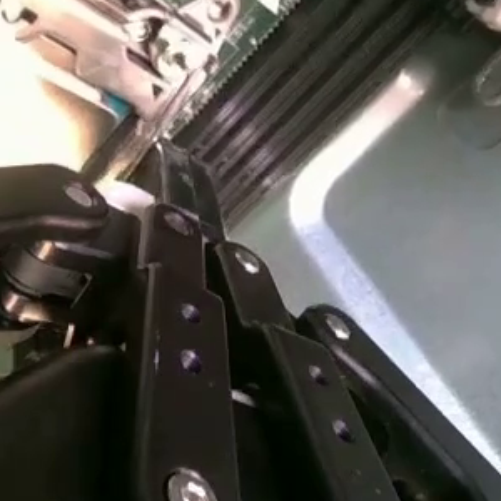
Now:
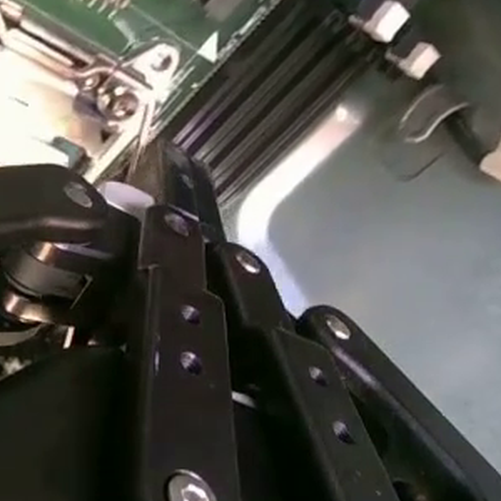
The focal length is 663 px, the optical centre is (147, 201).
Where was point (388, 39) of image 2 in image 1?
out of view
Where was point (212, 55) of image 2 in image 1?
[275, 6]
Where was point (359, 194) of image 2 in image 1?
[429, 166]
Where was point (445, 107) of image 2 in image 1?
out of view
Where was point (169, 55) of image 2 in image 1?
[229, 3]
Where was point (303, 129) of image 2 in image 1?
[365, 95]
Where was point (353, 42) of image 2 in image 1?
out of view
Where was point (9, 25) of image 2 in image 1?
out of view
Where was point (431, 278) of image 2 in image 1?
out of view
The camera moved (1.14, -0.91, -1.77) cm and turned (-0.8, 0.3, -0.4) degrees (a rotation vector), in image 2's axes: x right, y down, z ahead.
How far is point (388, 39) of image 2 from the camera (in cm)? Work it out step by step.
Match in image 1: out of view, so can't triangulate
Estimated depth ≈ 15.0 cm
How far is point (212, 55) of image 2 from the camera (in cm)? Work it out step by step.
Match in image 1: (275, 6)
Lens distortion: small
Without the rotation = (275, 6) rotated by (0.8, -0.3, 0.4) degrees = (273, -3)
Disparity in x = 273 - 212 = 61 px
Pixels from centre = 273 - 147 = 126 px
Depth = (focal length * move right - pixels from centre * move ahead) / disparity = (663 * 1.14 - 126 * (-1.77)) / 61 = (755.82 - (-223.02)) / 61 = 978.84 / 61 = 16.0 cm
